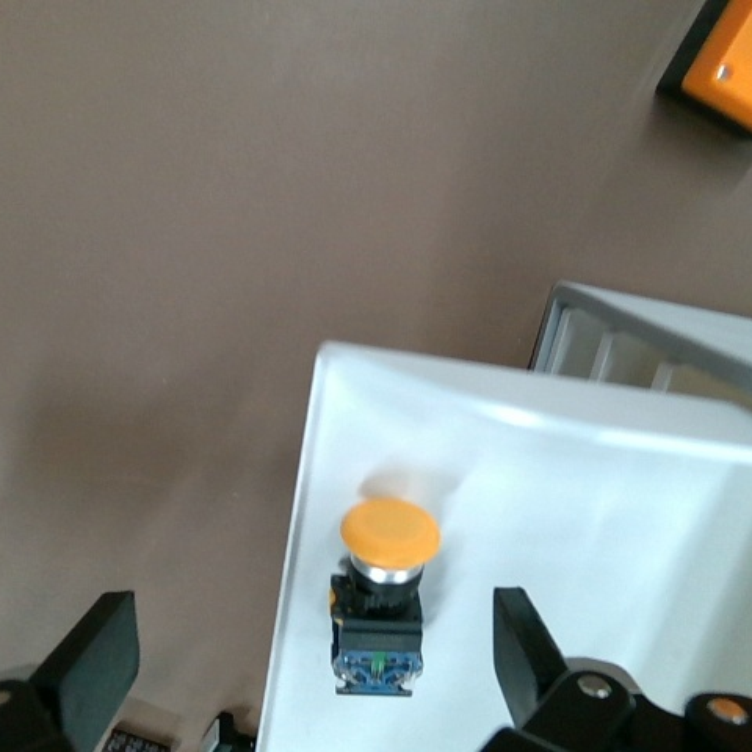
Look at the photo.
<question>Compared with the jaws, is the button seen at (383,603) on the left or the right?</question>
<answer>Right.</answer>
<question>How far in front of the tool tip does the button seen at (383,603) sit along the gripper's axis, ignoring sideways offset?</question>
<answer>7 centimetres.</answer>
